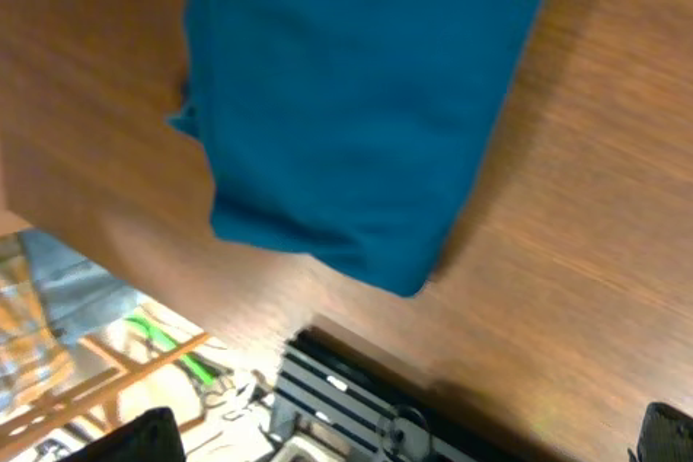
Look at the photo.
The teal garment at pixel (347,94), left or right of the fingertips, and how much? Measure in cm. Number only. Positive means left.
+3.5

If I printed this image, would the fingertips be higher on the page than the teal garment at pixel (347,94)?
no

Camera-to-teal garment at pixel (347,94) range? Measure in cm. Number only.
24.6

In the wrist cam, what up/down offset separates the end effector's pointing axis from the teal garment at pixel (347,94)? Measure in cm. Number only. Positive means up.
+4.3

